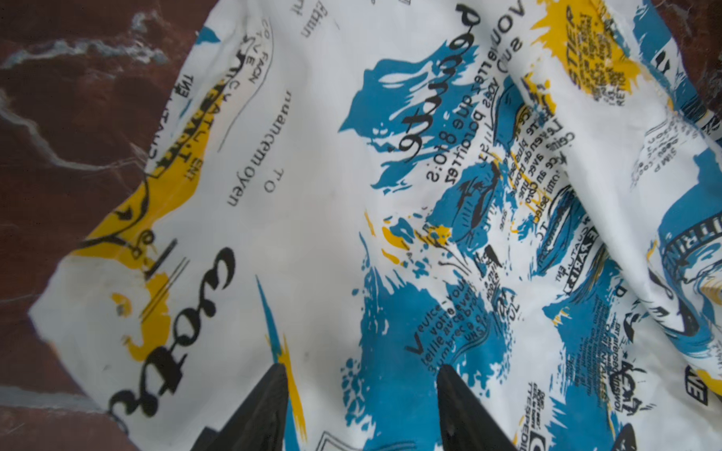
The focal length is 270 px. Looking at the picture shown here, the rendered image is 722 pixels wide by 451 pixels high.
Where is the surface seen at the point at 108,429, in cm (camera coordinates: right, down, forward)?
(-11.2, 8.5, 11.9)

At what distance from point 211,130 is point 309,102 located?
4.4cm

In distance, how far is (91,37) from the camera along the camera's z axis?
4.35 inches

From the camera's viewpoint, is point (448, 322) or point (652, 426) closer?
point (448, 322)

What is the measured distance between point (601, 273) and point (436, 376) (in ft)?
0.412

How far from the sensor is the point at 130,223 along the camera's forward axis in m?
0.115

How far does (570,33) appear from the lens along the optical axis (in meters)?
0.129

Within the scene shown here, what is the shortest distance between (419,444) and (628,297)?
0.522 feet

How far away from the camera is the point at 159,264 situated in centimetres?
11.4

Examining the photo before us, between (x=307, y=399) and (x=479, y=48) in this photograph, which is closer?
(x=307, y=399)

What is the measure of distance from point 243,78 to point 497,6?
12.1 cm

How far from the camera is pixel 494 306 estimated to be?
0.134 meters

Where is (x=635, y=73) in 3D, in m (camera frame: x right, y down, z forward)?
(0.142, -0.074, 0.136)

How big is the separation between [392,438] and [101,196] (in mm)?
154

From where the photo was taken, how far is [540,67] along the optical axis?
0.404 ft

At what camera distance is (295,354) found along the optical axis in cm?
11.5

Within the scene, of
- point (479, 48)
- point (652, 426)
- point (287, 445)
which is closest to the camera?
point (287, 445)

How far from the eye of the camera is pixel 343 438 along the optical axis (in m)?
0.109

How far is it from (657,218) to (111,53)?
27.6cm

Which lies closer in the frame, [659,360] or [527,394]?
[527,394]

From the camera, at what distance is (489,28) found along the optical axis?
5.06 inches

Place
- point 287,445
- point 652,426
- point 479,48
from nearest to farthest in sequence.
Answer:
1. point 287,445
2. point 479,48
3. point 652,426

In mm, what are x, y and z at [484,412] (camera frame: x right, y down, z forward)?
(33, 46, 69)
